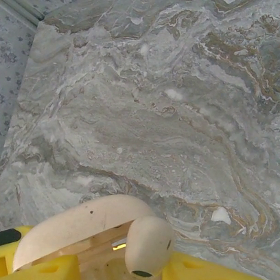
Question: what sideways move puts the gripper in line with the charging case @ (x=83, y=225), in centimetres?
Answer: Left 1.2 cm

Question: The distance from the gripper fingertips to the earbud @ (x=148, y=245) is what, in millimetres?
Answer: About 22 mm

